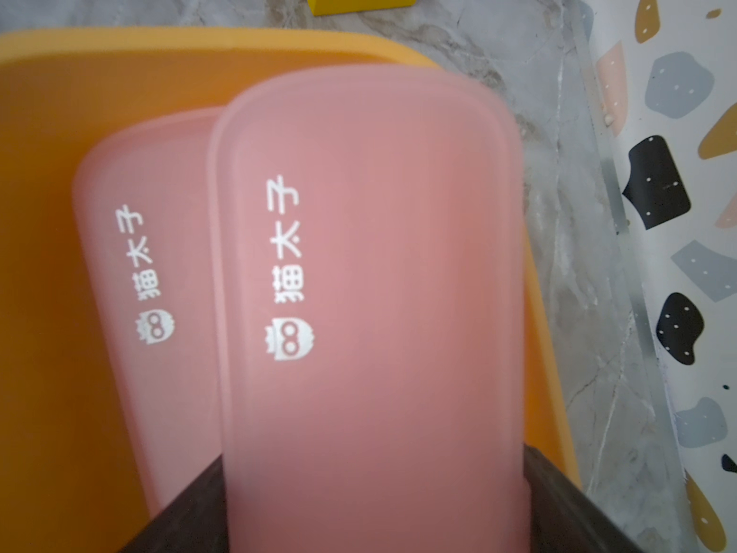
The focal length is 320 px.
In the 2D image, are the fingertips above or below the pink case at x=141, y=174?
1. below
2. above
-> 1
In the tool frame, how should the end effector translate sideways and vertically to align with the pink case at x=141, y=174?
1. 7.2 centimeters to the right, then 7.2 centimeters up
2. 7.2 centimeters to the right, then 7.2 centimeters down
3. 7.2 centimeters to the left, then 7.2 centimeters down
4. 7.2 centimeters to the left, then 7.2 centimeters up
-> 4
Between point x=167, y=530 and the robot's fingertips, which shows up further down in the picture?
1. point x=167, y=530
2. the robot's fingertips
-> 1
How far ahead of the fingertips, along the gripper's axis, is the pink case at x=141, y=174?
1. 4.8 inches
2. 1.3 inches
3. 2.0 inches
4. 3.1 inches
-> 2
